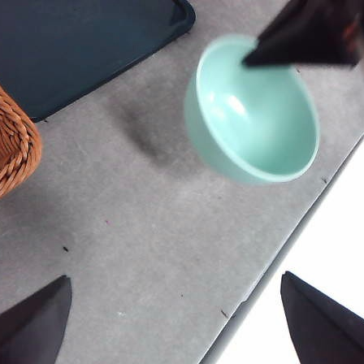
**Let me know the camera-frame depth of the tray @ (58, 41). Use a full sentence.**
From the lens, the tray @ (58, 41) is about 374 millimeters away.

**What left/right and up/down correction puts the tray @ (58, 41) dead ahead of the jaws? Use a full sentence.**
Centering the claw on the tray @ (58, 41) means moving it 121 millimeters to the left and 85 millimeters up.

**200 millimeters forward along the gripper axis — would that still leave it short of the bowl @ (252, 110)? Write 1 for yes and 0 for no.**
1

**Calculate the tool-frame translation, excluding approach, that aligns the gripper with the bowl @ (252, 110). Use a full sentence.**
Centering the claw on the bowl @ (252, 110) means moving it 72 millimeters to the right and 23 millimeters up.

